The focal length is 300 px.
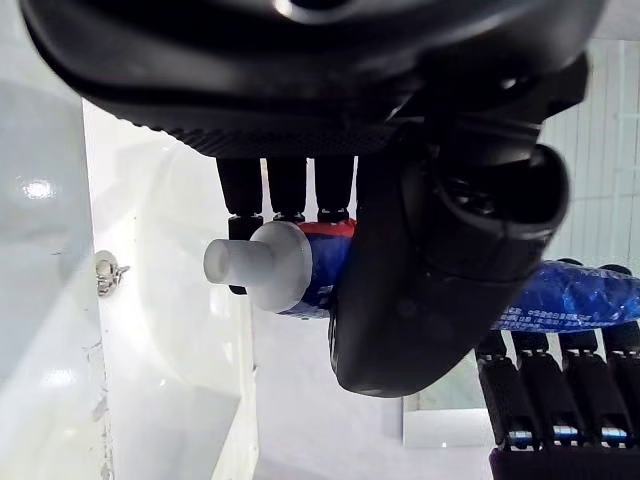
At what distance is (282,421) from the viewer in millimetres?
600

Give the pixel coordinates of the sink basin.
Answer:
[170,329]

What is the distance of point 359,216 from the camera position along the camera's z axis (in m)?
0.075

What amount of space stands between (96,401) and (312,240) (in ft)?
0.451

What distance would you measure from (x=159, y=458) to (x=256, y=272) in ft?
1.147

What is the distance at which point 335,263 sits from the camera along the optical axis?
4.12 inches

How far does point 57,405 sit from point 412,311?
6.16 inches

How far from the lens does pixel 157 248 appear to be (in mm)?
425

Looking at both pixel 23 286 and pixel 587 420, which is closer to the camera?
pixel 23 286

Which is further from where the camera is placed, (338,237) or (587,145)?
(587,145)

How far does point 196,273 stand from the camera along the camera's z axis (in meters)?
0.447

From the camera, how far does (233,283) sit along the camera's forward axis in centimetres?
10.2

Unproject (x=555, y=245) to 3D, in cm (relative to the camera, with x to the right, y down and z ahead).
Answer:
(43.9, -1.4, 60.3)

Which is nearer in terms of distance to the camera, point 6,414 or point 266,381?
point 6,414

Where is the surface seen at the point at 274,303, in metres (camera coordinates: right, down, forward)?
(-0.020, 0.017, 0.104)

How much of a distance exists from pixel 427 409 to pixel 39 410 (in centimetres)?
63.2

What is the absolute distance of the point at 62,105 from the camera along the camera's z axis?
0.461 feet

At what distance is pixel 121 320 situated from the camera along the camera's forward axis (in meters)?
0.382
